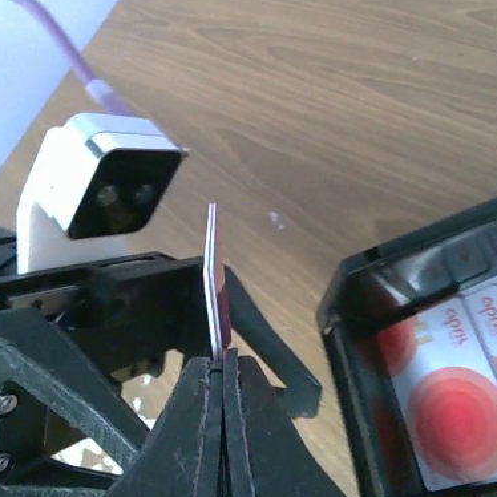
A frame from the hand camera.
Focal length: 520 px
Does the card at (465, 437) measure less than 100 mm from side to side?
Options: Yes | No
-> Yes
